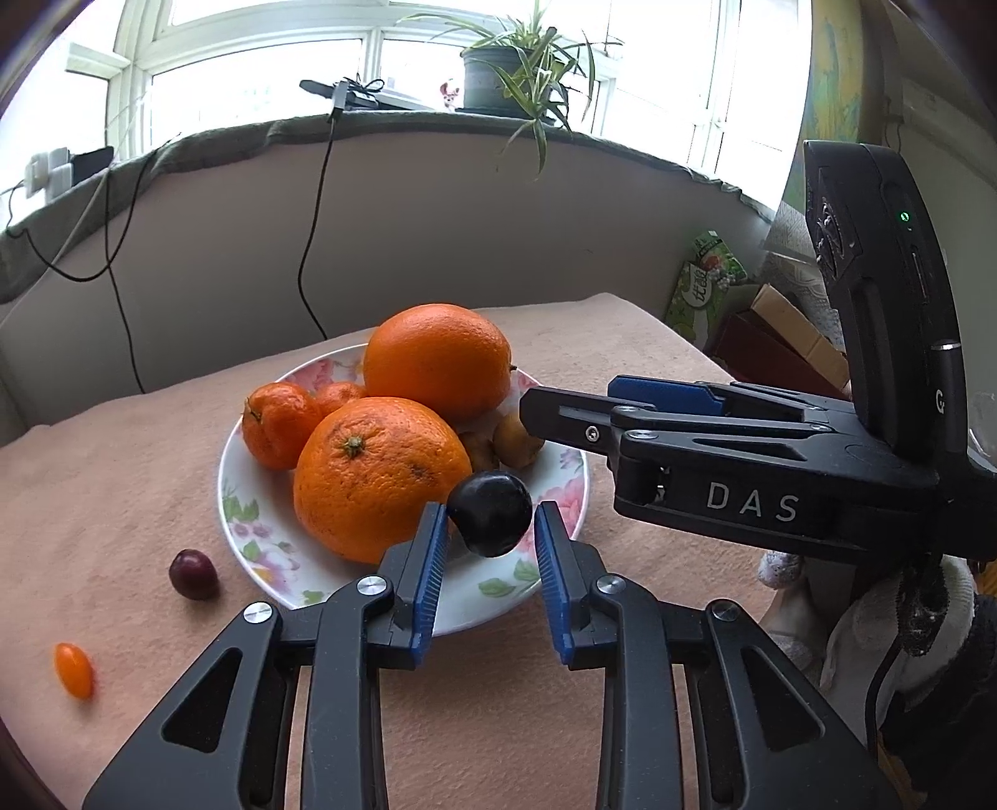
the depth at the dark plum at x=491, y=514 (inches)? About 4.4 in
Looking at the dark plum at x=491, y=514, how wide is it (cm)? About 2.5 cm
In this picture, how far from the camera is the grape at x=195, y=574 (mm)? About 121 mm
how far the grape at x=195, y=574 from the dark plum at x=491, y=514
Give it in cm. About 13.8 cm
